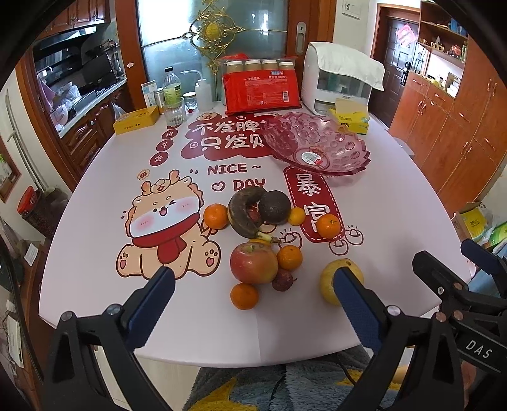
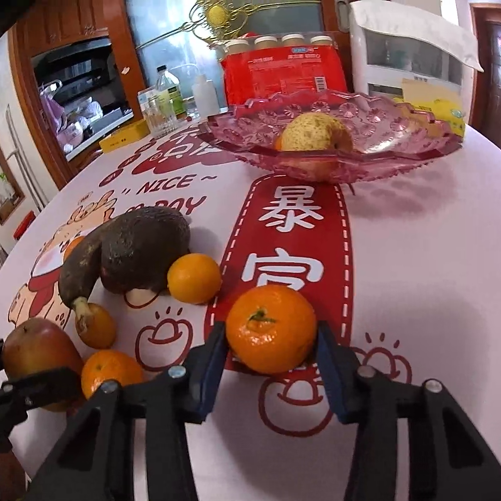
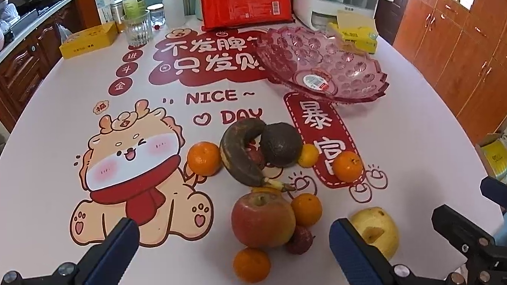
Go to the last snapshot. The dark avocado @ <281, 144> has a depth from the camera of 11.2 inches.
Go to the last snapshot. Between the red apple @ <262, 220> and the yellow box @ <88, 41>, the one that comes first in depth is the red apple.
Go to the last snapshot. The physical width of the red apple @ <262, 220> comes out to 2.6 inches.
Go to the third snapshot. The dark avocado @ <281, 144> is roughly 2.2 inches across.
